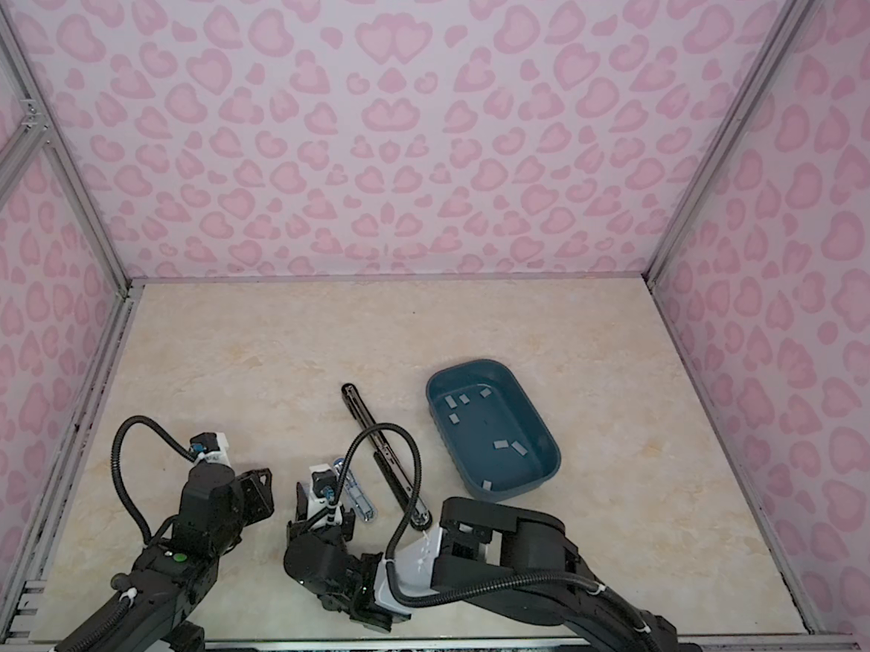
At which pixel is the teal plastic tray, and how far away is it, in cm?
(479, 396), 103.1 cm
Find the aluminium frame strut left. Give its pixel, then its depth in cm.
(25, 132), 91.1 cm
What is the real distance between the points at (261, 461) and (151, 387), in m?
0.28
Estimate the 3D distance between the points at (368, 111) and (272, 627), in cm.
84.2
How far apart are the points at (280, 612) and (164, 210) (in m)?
0.78
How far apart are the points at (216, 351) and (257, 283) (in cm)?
21.3
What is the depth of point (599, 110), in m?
0.97
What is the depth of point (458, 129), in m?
1.00
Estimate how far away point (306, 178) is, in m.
1.07
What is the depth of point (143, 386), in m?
1.07
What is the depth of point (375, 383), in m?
1.07
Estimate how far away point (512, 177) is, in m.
1.08
